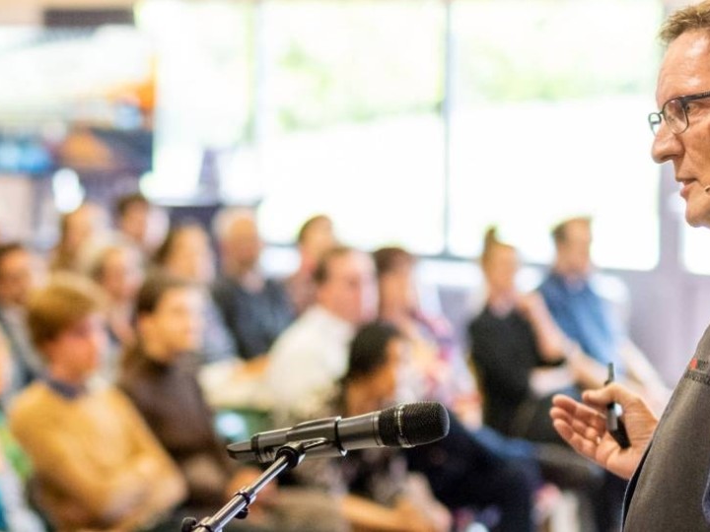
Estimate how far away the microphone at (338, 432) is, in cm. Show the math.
Opposite edges: (228, 446), (450, 421)
True span parallel to the image plane ~ 20.6 cm
Span in the image = sqrt((450 - 228)**2 + (446 - 421)**2) = 223 px
Focal length ~ 1920 px
Distance from the camera = focal length * true span / span in the image = 1920 * 20.6 / 223 = 177.4 cm
